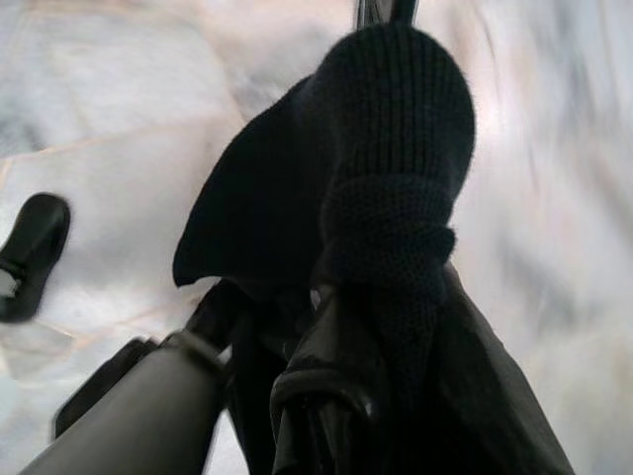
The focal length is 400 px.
Prompt: Assess if the dark knitted cloth at pixel (391, 167) is at a larger distance from the camera than the spot at (31, 198). Don't guess: give 'N/A' if it isn't shown.
Response: no

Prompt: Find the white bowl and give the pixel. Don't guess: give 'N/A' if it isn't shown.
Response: N/A

Prompt: Work out how far the spot at (460, 122) is from the camera's viewpoint. (in inches) Answer in a sentence.
Response: The spot at (460, 122) sits 2.6 in from the camera.

